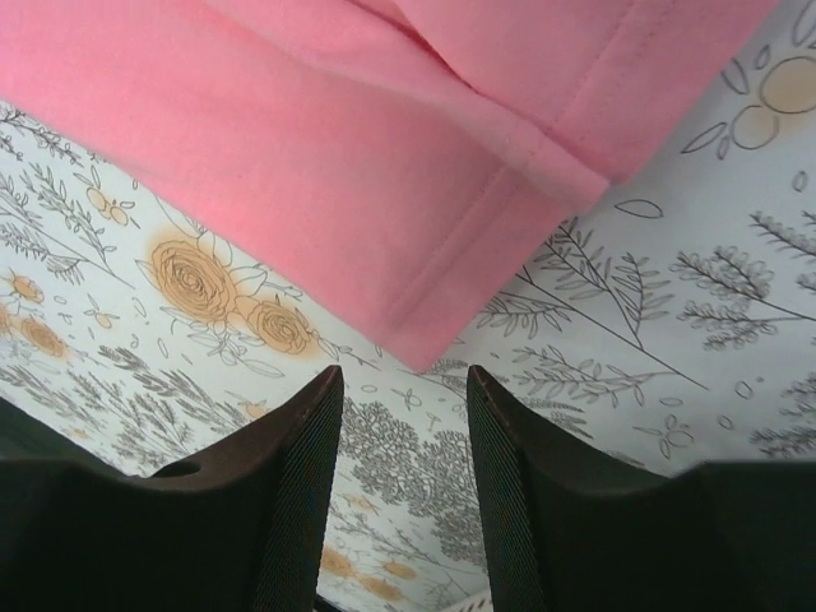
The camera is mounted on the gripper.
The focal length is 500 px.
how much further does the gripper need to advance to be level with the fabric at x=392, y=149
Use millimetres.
42

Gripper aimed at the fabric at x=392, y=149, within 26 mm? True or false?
False

